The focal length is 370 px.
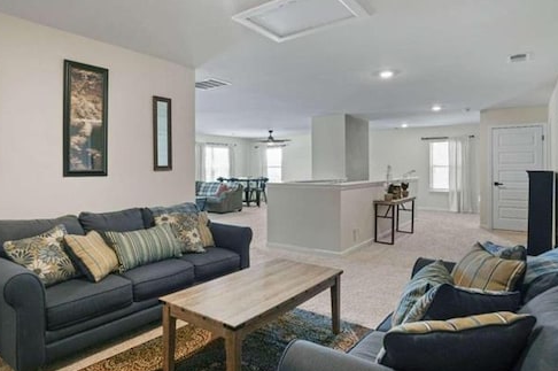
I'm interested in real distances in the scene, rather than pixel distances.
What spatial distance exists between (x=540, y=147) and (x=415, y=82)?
3.72 m

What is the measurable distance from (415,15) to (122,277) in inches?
111

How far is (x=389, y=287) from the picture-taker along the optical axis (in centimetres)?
377

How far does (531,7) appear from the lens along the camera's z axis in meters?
2.65

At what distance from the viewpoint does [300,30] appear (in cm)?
301

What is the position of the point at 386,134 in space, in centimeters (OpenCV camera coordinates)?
(314, -150, 1101)

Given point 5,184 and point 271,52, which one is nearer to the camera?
point 5,184

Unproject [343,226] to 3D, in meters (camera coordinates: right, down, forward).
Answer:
(0.87, 0.55, 5.10)

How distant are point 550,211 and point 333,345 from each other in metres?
3.12

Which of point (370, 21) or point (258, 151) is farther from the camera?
point (258, 151)

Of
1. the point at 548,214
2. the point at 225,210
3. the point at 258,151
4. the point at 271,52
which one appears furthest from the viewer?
the point at 258,151

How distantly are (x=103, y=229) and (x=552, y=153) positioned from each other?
638cm

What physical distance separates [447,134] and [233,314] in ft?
31.6

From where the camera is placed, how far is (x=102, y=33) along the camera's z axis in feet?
9.90

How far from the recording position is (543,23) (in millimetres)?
2951

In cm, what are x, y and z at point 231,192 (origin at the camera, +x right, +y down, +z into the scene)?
(-129, 17, 985)

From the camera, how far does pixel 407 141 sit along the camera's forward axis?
35.1 ft

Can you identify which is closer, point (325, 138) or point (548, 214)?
point (548, 214)

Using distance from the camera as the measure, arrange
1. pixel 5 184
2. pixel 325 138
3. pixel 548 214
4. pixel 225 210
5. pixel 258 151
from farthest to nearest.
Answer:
pixel 258 151 > pixel 225 210 > pixel 325 138 > pixel 548 214 > pixel 5 184

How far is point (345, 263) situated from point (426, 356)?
3619 millimetres

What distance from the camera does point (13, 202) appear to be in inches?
105

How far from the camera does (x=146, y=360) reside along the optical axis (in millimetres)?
2291

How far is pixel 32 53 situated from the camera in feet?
9.00
